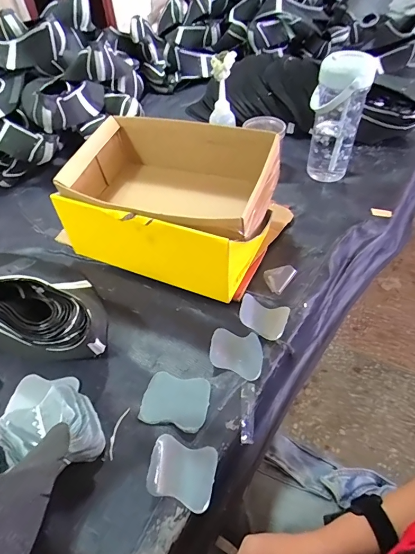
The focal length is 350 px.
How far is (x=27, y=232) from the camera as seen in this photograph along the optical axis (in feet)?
2.09

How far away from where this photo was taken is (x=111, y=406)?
1.410 ft

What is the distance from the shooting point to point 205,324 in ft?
1.62

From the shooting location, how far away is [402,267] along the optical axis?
4.929ft

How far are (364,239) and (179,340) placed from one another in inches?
14.41

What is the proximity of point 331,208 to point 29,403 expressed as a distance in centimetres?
55.7

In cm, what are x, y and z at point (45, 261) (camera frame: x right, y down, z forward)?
(-26.9, -2.5, 58.5)

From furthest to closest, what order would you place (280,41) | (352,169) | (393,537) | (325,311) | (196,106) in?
1. (280,41)
2. (196,106)
3. (352,169)
4. (325,311)
5. (393,537)

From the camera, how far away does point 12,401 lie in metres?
0.42

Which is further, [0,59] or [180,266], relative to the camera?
[0,59]

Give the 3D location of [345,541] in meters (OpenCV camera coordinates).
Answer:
(0.137, 0.263, 0.351)

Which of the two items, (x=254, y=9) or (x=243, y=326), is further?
(x=254, y=9)

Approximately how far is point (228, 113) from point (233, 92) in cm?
19.5

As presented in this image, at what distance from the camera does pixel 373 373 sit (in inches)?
48.01

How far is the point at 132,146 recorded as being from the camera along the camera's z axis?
632 millimetres

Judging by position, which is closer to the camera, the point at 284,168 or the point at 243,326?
the point at 243,326

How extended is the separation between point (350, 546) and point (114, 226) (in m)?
0.45

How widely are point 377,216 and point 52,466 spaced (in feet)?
2.00

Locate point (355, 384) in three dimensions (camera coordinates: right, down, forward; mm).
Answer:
(502, 364, 1193)

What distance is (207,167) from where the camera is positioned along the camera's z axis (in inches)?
24.26

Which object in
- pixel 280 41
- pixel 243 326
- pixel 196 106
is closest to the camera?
pixel 243 326

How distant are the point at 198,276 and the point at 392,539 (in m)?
0.35

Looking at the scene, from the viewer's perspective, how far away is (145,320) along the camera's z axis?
503mm
